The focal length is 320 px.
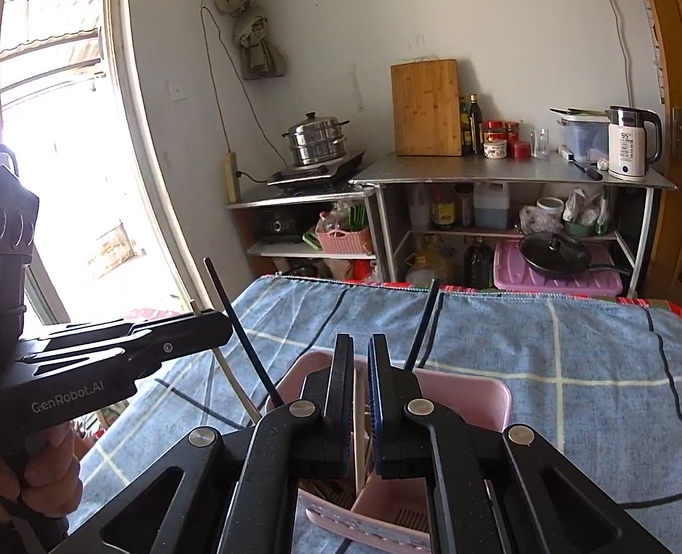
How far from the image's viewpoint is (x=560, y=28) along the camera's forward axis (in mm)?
803

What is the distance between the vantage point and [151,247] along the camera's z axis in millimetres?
1408

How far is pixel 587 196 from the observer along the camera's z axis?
3.066 feet

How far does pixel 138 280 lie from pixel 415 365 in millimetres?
3201

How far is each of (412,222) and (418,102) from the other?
0.554 metres

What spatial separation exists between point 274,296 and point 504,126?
1.218 m

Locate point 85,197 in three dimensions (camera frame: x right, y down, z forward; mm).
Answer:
(-2952, -859, 2753)

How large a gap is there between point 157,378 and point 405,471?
0.496 meters

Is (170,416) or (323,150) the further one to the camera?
(323,150)

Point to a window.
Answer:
[45, 122]

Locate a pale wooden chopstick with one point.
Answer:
[360,442]

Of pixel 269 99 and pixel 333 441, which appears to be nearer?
pixel 333 441

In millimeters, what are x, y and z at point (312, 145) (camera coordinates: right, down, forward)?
(-123, -548, 1270)

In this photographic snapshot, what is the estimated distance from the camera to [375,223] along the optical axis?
3.959ft

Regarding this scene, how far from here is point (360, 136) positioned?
150.5 cm

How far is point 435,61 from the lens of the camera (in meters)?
1.125

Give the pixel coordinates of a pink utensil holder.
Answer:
(465,392)

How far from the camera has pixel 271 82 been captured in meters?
1.516

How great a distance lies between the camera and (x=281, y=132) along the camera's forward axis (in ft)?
5.515

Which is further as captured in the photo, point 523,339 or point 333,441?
point 523,339
